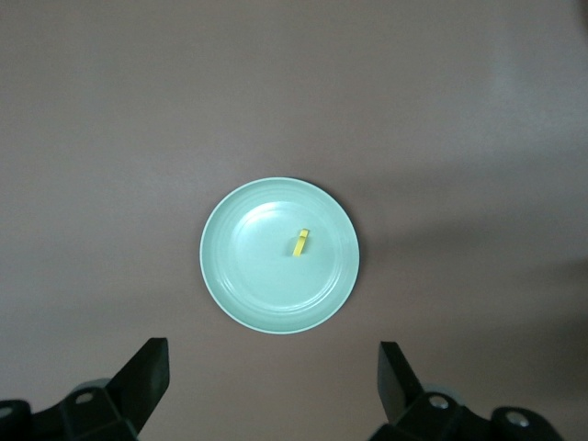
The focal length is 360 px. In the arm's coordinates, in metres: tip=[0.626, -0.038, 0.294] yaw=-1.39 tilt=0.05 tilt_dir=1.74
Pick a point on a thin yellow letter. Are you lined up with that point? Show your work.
Thin yellow letter: at (301, 242)
Going straight down, the gripper lands at: (300, 253)
Offset right in the image ≈ 0.002 m
Offset up in the image ≈ 0.014 m
Image right, in the arm's axes = (cos(yaw), sin(yaw)) = (cos(-1.39), sin(-1.39)) = (0.180, -0.984)
Image up, in the arm's axes = (-sin(yaw), cos(yaw)) = (0.984, 0.180)
Move = offset right · image right + offset up · image up = 0.002 · (0.180, -0.984) + 0.014 · (0.984, 0.180) = (0.014, 0.001) m
Target = tip + move = (0.626, -0.038) + (0.014, 0.001) = (0.640, -0.037) m
Distance to move = √(0.014² + 0.001²) = 0.014 m
Lined up (within 0.02 m)? 0.014 < 0.02, so yes
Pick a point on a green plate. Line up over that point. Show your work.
Green plate: at (249, 276)
Going straight down, the gripper lands at: (300, 253)
Offset right in the image ≈ -0.069 m
Offset up in the image ≈ -0.031 m
Image right, in the arm's axes = (cos(yaw), sin(yaw)) = (cos(-1.39), sin(-1.39)) = (0.180, -0.984)
Image up, in the arm's axes = (-sin(yaw), cos(yaw)) = (0.984, 0.180)
Move = offset right · image right + offset up · image up = -0.069 · (0.180, -0.984) + (-0.031) · (0.984, 0.180) = (-0.043, 0.062) m
Target = tip + move = (0.626, -0.038) + (-0.043, 0.062) = (0.583, 0.024) m
Distance to move = √((-0.043)² + 0.062²) = 0.075 m
Lined up already (within 0.02 m)? 0.075 ≥ 0.02, so no
